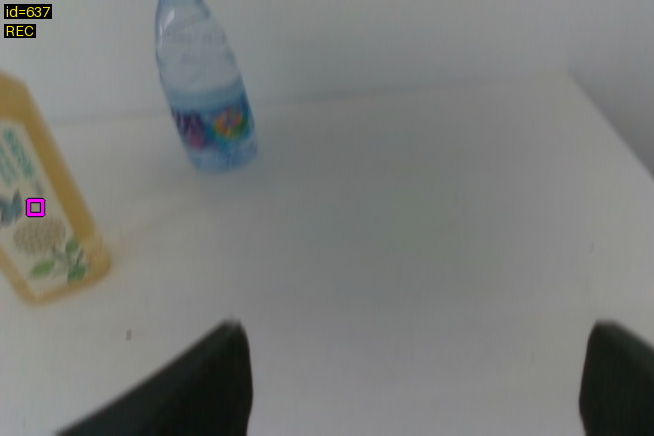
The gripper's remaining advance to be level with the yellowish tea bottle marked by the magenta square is 0.216 meters.
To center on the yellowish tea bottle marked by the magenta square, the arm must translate left.
